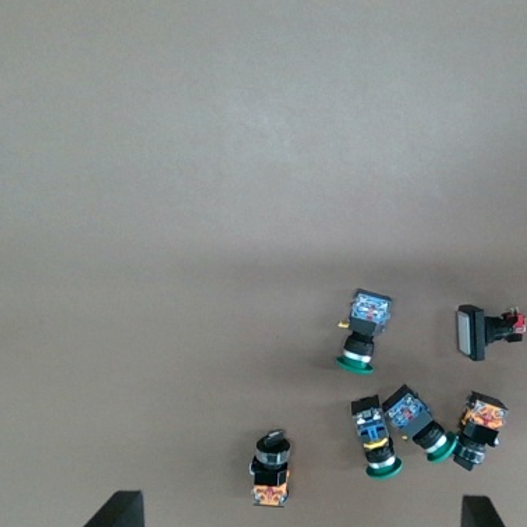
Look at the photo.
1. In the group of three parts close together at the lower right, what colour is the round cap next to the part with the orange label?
Green
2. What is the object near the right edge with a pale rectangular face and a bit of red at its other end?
It looks like a black panel-mounted electrical part, possibly a rectangular push button or indicator.
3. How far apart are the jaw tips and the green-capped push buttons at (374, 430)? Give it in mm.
Approx. 368 millimetres.
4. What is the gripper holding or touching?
The gripper isn't holding or touching any of the parts, as its two dark fingers are open and empty at the bottom of the view.
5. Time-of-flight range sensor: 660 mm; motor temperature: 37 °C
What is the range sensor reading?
660 mm
